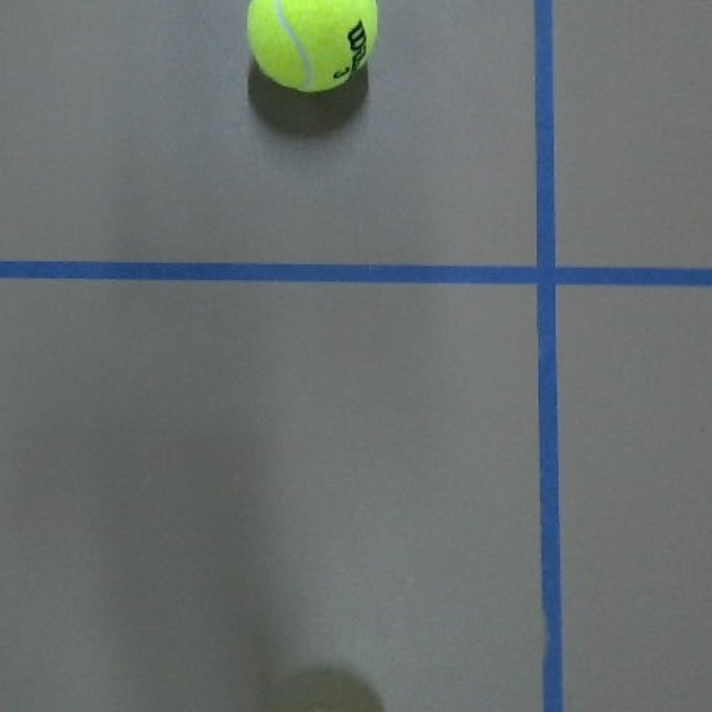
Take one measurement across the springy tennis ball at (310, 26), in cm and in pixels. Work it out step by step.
Real size ≈ 6.6 cm
Edge pixels: (248, 26), (377, 26)
Size in the image = 377 - 248 = 129 px
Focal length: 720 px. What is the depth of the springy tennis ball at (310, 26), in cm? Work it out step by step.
Distance from the camera = focal length * real size / size in the image = 720 * 6.6 / 129 = 36.8 cm
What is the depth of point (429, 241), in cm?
40.2
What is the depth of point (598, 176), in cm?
40.1
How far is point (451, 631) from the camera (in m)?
0.385
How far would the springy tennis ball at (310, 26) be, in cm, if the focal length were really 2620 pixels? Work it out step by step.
Distance from the camera = focal length * real size / size in the image = 2620 * 6.6 / 129 = 134.0 cm
